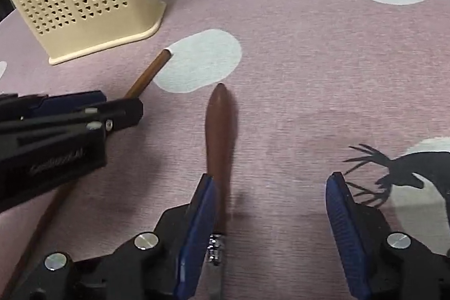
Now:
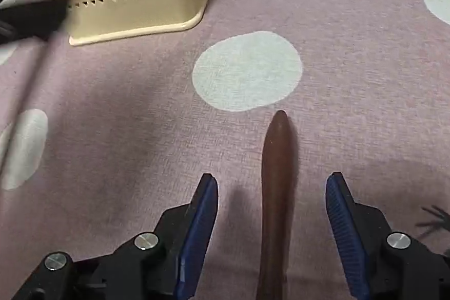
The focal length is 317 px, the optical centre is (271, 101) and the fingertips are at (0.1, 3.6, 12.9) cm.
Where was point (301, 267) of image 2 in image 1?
[243, 205]
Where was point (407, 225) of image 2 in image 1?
[338, 163]
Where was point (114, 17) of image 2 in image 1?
[85, 34]
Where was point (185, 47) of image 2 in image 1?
[145, 50]
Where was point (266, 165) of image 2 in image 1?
[208, 126]
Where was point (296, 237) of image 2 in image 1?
[237, 181]
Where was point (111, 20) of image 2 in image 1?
[82, 37]
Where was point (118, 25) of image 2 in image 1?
[89, 41]
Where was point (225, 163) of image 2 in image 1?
[178, 131]
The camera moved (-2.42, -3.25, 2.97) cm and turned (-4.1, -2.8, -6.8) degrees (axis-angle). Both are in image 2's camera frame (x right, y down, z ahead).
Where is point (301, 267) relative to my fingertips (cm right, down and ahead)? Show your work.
Same point in image 1: (243, 205)
Lens distortion: too large to triangulate
Depth by eye ≈ 12.1 cm
Right of the camera ≈ 1.3 cm
Down from the camera ≈ 7.1 cm
Offset = (right, down, depth) − fingertips = (1.3, 7.1, 12.1) − (0.1, 3.6, 12.9) = (1.2, 3.5, -0.8) cm
Between the fingers? no
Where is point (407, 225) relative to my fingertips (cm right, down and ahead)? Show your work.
Same point in image 1: (338, 163)
Lens distortion: too large to triangulate
Depth by eye ≈ 12.6 cm
Right of the camera ≈ 6.2 cm
Down from the camera ≈ 5.7 cm
Offset = (right, down, depth) − fingertips = (6.2, 5.7, 12.6) − (0.1, 3.6, 12.9) = (6.1, 2.1, -0.3) cm
Between the fingers? no
